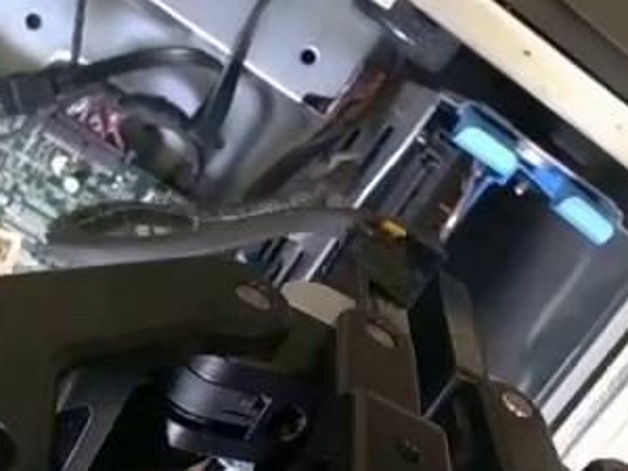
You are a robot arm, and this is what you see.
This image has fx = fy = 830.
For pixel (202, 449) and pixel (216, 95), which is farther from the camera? pixel (216, 95)
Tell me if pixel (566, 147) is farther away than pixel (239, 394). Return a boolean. true
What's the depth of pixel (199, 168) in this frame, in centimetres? 34.4 cm
